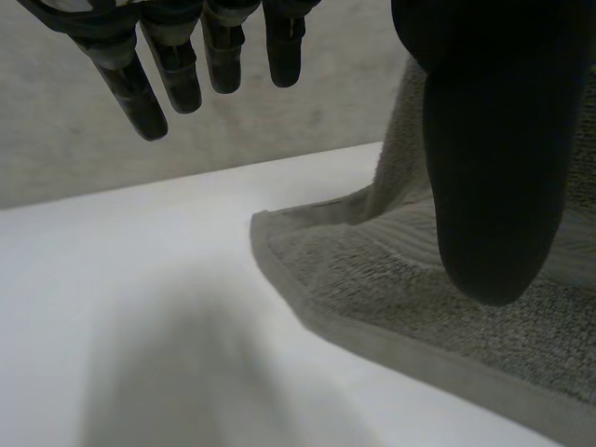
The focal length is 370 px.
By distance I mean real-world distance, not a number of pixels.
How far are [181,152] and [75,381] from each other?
41.4 centimetres

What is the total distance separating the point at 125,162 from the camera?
595 millimetres

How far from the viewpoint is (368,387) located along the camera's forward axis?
0.314 metres

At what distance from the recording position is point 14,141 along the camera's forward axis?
0.522 metres

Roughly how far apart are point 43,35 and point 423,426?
2.143 ft

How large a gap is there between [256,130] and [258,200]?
17.6 centimetres

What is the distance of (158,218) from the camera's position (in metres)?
0.521

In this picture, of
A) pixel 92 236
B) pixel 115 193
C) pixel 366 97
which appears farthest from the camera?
pixel 366 97

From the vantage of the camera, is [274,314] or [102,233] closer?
[274,314]

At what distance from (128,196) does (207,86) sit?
0.225m

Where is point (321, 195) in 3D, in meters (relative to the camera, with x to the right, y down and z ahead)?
(0.036, -0.050, 0.585)

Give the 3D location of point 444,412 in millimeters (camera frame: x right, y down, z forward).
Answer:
(120, 152, 297)

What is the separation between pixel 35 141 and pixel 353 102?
1.835 ft

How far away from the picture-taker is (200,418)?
0.944 feet

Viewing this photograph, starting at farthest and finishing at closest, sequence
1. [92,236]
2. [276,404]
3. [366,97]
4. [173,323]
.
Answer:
[366,97], [92,236], [173,323], [276,404]

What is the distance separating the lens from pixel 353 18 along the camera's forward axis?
27.26 inches

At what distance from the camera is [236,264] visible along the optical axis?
1.447ft

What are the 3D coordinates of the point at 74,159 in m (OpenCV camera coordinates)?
(-0.347, -0.104, 0.563)

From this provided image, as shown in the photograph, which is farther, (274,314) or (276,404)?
(274,314)

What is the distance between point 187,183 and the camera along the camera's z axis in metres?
0.612

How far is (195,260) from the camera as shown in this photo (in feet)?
1.460

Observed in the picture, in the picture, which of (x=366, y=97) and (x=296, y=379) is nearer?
(x=296, y=379)

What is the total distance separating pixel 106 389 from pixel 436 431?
27.0 centimetres
